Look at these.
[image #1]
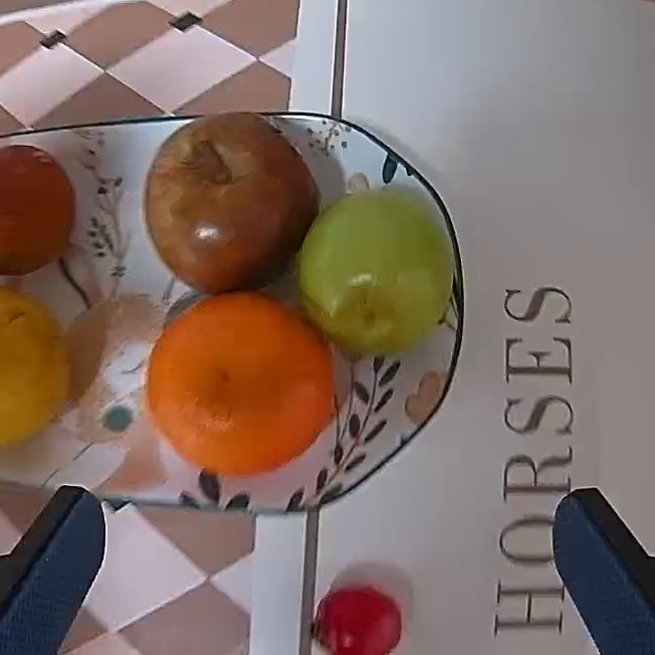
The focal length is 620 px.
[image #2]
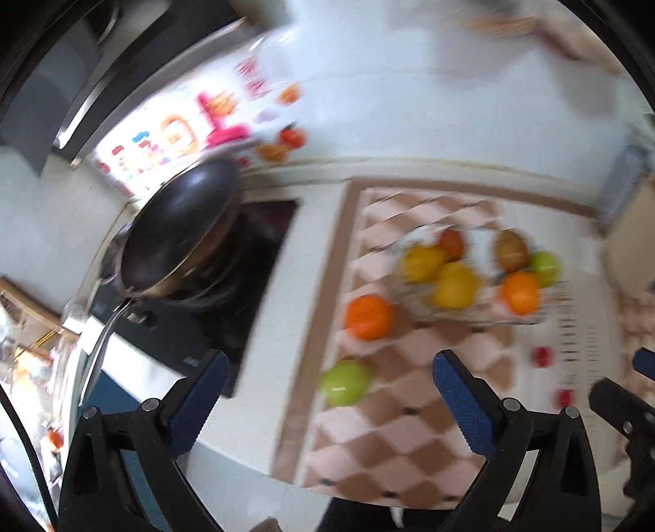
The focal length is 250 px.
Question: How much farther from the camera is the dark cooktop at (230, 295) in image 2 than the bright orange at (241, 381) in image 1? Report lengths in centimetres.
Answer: 23.6 cm

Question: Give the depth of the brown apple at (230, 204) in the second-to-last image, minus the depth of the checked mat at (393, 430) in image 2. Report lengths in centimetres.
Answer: -7.0 cm

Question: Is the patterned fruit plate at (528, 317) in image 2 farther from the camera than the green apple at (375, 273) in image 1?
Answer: Yes

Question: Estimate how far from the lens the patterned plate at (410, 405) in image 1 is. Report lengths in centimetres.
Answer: About 21.5 cm

